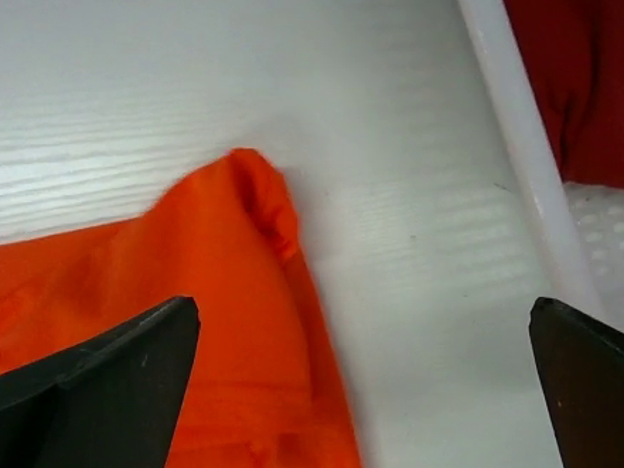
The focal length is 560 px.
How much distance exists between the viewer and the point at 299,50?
0.278 m

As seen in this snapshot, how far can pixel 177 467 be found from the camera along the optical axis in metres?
0.270

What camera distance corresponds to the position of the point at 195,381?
0.787 ft

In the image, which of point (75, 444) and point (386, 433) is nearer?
point (75, 444)

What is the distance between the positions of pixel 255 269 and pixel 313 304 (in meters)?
0.038

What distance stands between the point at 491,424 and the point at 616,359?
8.03 inches

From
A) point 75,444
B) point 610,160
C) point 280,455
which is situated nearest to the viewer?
point 75,444

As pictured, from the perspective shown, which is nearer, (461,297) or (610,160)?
(610,160)

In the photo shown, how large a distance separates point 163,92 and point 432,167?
0.450ft

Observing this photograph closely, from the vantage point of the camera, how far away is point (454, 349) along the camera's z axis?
27.8 centimetres

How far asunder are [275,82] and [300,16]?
0.036 meters

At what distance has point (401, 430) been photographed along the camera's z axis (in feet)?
0.907

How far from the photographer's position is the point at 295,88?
10.94 inches

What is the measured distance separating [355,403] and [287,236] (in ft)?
0.297

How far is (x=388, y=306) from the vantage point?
0.277m

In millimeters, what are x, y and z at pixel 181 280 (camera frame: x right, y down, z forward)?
(-55, 20, 245)

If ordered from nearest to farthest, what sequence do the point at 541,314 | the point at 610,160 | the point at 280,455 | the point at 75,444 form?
1. the point at 75,444
2. the point at 541,314
3. the point at 610,160
4. the point at 280,455

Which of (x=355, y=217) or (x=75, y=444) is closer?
(x=75, y=444)

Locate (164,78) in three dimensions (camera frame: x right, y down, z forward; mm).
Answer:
(-71, -76, 276)

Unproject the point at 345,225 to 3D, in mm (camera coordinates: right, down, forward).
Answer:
(17, -4, 277)

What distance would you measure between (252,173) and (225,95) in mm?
47

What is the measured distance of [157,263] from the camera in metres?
0.250

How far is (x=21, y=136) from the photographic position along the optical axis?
27.4cm
